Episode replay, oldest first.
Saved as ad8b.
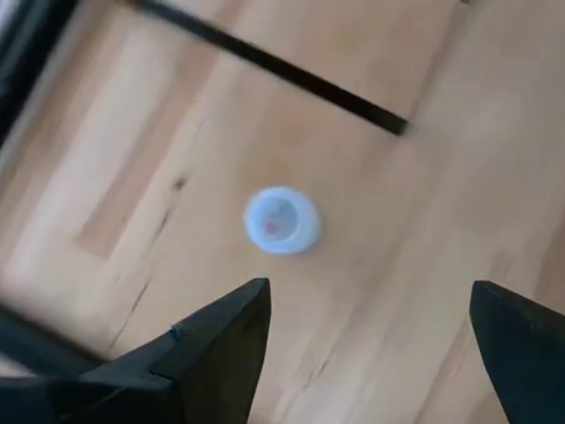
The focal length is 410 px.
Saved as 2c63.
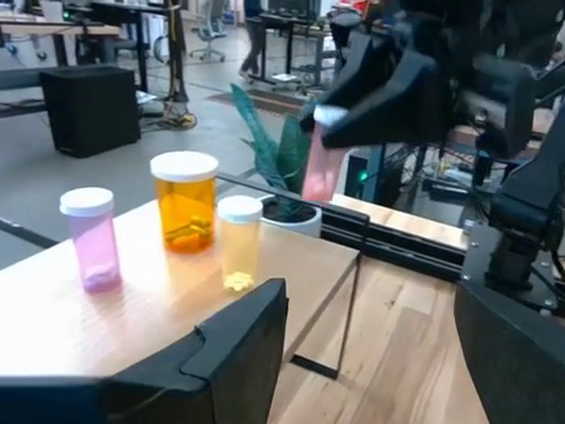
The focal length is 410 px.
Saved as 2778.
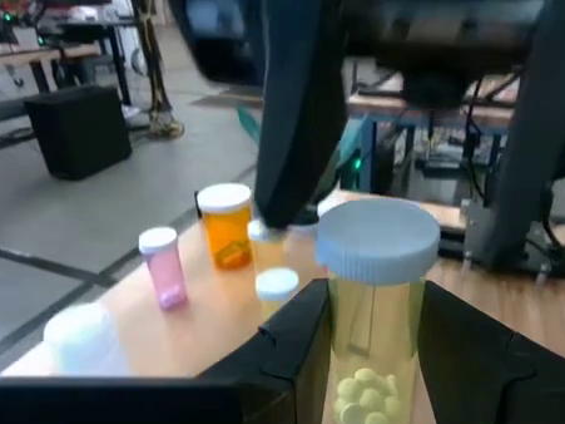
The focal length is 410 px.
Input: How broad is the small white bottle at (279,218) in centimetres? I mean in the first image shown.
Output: Approx. 4.7 cm
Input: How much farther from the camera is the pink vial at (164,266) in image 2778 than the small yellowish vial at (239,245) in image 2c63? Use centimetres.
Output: 4.1 cm
